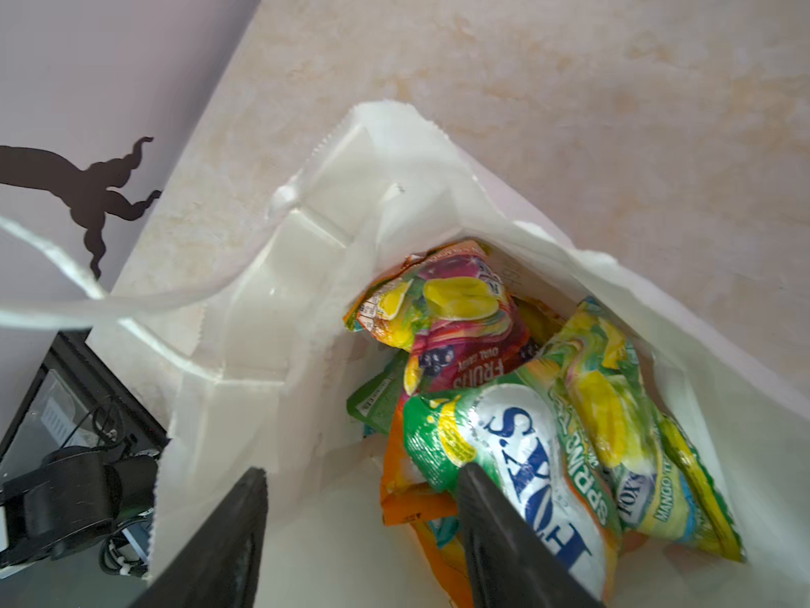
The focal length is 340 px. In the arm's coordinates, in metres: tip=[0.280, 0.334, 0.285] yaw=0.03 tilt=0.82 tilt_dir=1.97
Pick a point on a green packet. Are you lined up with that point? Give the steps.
Green packet: at (372, 402)
Where the gripper would land if lowered straight down: (416, 444)
Error right in the image ≈ -0.046 m
Error up in the image ≈ 0.017 m
Image right, in the arm's axes = (cos(yaw), sin(yaw)) = (cos(0.03), sin(0.03)) = (1.000, 0.030)
Image up, in the arm's axes = (-sin(yaw), cos(yaw)) = (-0.030, 1.000)
Move = error right × image right + error up × image up = -0.046 × (1.000, 0.030) + 0.017 × (-0.030, 1.000) = (-0.047, 0.016) m
New position = tip + move = (0.280, 0.334) + (-0.047, 0.016) = (0.233, 0.350) m
Length of the move = √((-0.047)² + 0.016²) = 0.050 m
Lined up (within 0.02 m)? 0.050 ≥ 0.02, so no
